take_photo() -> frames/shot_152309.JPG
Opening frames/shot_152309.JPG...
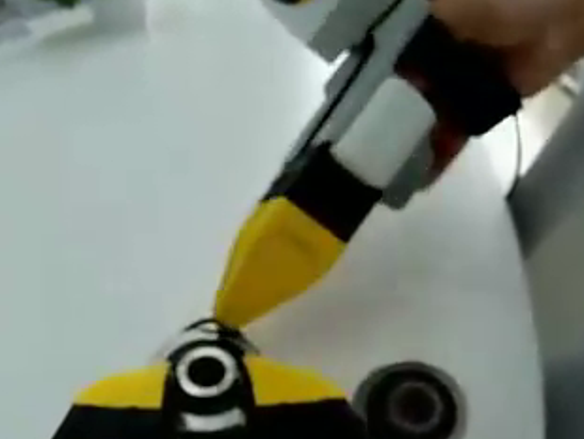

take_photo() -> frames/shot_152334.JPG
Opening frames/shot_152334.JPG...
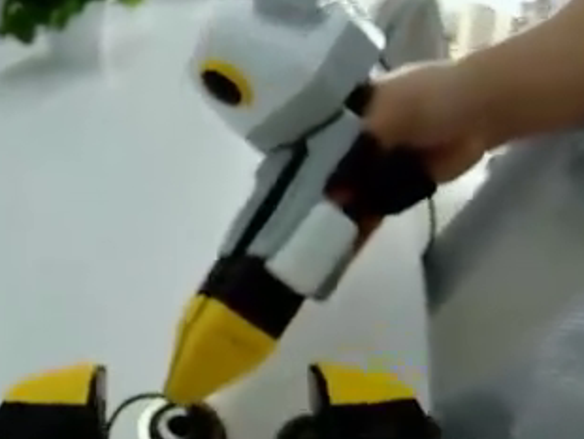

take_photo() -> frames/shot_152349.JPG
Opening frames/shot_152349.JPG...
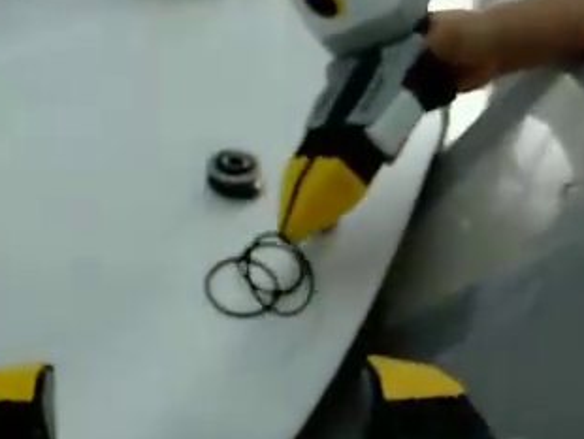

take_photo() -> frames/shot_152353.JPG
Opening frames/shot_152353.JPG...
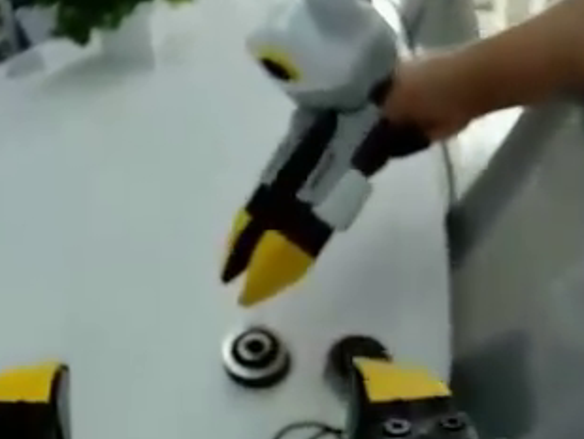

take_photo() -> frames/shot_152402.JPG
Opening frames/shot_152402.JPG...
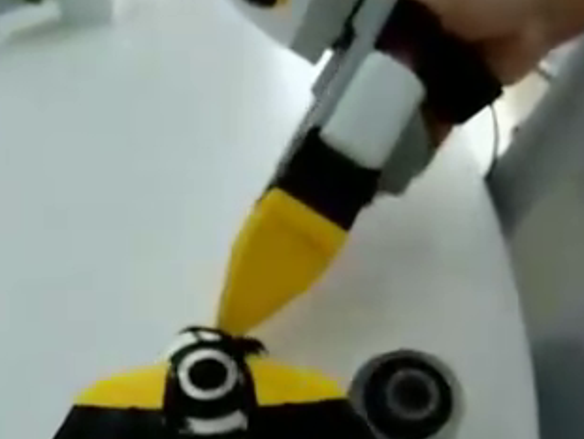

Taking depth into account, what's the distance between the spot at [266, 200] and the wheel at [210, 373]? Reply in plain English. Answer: It comes to 0.061m.
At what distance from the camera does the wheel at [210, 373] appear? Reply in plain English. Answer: It's about 0.124m away.
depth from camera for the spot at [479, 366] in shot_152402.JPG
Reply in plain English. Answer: 0.151m.
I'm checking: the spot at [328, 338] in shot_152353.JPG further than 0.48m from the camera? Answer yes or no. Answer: No.
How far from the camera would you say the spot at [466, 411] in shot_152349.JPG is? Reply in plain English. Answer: Maybe 0.078m.
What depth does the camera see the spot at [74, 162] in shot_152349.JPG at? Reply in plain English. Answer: About 0.292m from the camera.
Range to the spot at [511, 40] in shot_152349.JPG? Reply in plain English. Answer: Somewhere near 0.227m.
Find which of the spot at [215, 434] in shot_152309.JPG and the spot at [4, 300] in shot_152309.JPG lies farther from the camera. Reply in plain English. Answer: The farther one is the spot at [4, 300] in shot_152309.JPG.
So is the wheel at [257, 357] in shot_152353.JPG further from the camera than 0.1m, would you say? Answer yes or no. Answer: Yes.
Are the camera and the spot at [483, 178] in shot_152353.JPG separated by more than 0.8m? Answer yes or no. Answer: No.
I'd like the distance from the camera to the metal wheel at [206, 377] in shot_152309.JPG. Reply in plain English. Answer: I'd estimate 0.123m.
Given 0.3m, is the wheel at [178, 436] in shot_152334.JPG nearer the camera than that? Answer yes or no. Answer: Yes.
